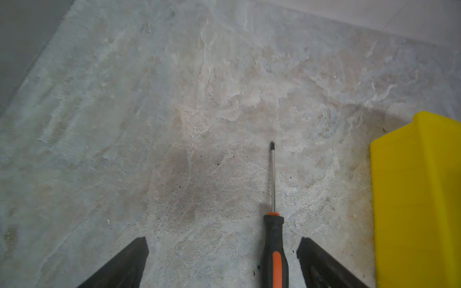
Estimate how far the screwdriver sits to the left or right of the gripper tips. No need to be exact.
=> 2 inches to the right
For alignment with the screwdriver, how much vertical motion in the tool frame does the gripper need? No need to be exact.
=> 4 inches down
